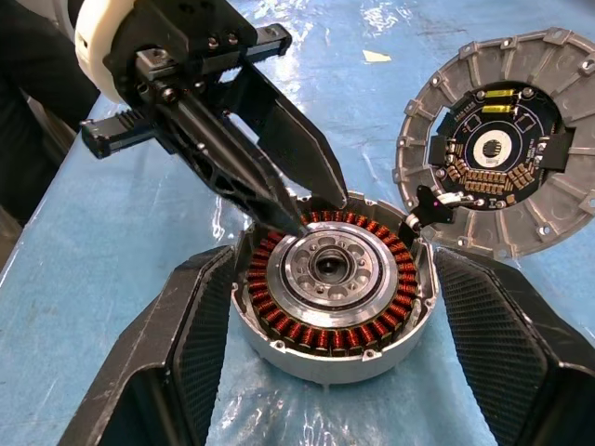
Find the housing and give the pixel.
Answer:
(333, 295)

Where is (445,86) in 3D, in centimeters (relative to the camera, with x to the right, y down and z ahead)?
(6.8, -6.4, 16.7)

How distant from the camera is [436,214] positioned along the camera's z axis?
0.555 feet

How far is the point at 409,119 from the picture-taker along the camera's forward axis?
18.3 centimetres

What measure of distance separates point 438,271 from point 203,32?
0.377 feet

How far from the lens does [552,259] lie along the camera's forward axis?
20.1 centimetres

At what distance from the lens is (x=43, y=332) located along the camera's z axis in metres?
0.193

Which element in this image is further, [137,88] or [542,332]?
[137,88]

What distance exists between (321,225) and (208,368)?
4.74 inches

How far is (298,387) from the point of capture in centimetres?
16.5

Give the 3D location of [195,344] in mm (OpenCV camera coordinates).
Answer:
(-20, 23, 71)

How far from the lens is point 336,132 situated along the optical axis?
29.5 centimetres

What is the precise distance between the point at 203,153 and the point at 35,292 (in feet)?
0.504

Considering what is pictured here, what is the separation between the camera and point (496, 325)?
7.4 centimetres

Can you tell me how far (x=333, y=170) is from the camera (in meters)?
0.151

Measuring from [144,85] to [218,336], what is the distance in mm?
107

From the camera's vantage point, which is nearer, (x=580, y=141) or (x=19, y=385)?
(x=580, y=141)

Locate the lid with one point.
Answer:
[496,153]

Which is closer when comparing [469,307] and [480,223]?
[469,307]
